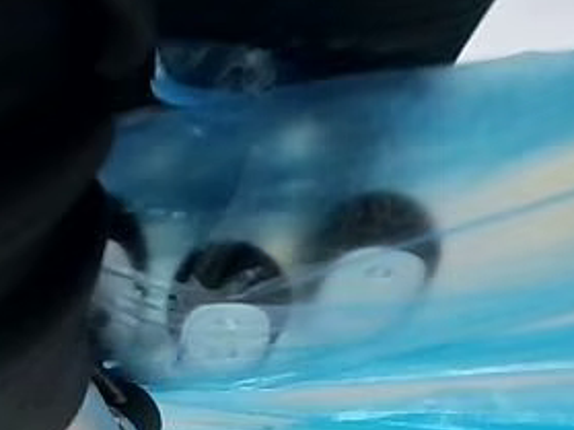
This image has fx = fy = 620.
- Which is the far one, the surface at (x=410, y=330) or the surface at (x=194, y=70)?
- The surface at (x=410, y=330) is further.
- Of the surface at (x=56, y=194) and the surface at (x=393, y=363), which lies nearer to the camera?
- The surface at (x=56, y=194) is nearer the lens.
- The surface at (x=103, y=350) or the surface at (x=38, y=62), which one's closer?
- Pretty sure it's the surface at (x=38, y=62).
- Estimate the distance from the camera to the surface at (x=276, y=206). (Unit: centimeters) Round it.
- Its depth is about 9 cm.
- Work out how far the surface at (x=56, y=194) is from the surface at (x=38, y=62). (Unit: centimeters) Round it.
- Just about 1 cm.
